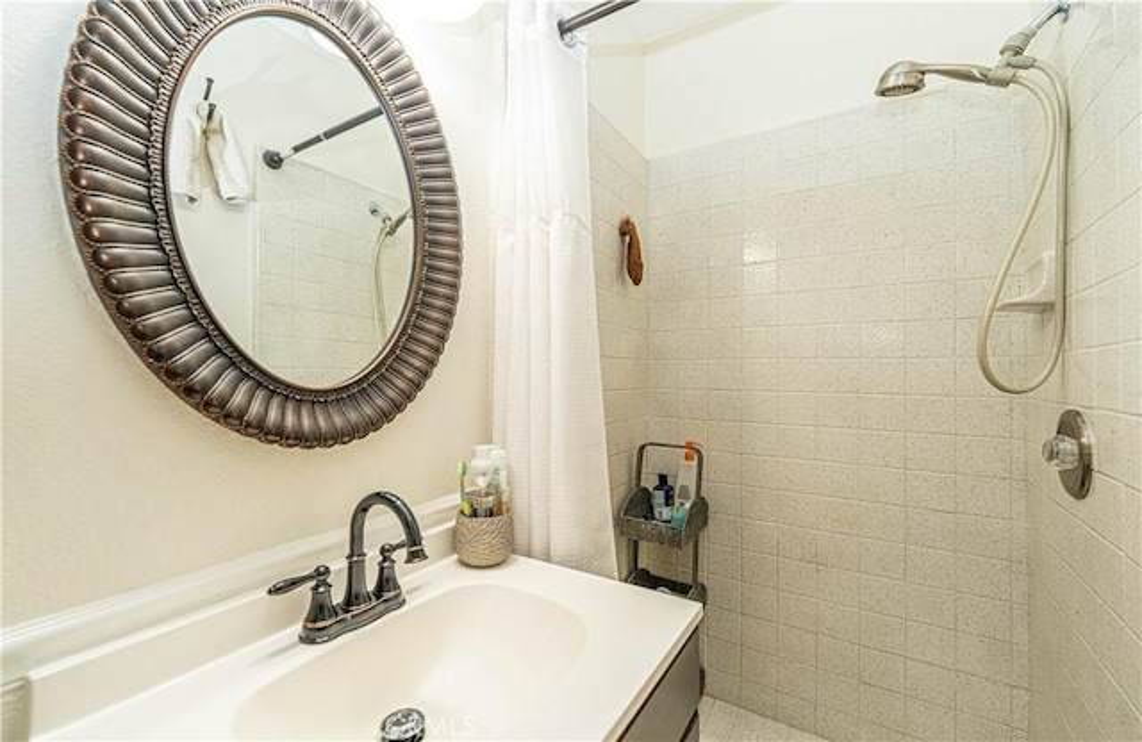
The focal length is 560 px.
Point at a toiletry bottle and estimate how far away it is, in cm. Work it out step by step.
Location: (502, 478)
Edge pixels: (498, 448), (505, 512)
Apparent size = sqrt((505 - 498)^2 + (512 - 448)^2) = 64 px
Actual size: about 10.9 cm
Distance from the camera = focal length * actual size / apparent size = 560 * 10.9 / 64 = 95.4 cm
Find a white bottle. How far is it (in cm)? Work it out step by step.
Location: (687, 477)
Edge pixels: (686, 505), (691, 441)
Apparent size = sqrt((691 - 686)^2 + (505 - 441)^2) = 64 px
Actual size: about 16.9 cm
Distance from the camera = focal length * actual size / apparent size = 560 * 16.9 / 64 = 147.9 cm
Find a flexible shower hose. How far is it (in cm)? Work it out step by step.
Location: (1041, 181)
Edge pixels: (1016, 391), (1055, 70)
Apparent size = sqrt((1055 - 1016)^2 + (391 - 70)^2) = 323 px
Actual size: about 53.5 cm
Distance from the camera = focal length * actual size / apparent size = 560 * 53.5 / 323 = 92.8 cm
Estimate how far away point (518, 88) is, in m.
1.048
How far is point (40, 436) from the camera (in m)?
0.580
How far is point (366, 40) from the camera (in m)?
0.844
